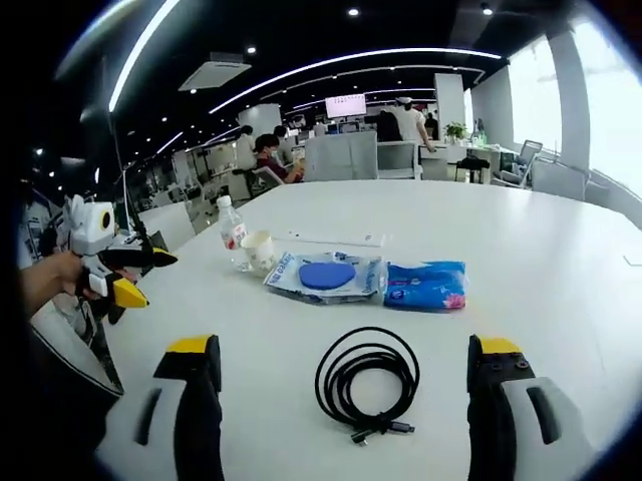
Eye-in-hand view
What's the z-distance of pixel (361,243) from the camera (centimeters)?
51.3 centimeters.
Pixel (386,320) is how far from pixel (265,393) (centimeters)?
20.8 centimeters.
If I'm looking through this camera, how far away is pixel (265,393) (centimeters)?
21.7 centimeters.
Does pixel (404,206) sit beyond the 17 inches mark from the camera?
Yes.
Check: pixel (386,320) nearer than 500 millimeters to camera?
Yes.
